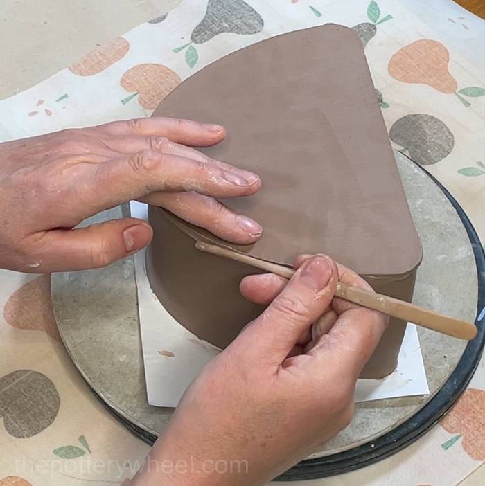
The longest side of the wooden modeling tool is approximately six inches.
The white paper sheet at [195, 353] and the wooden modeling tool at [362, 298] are six inches apart.
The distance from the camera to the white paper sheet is twenty-seven inches.
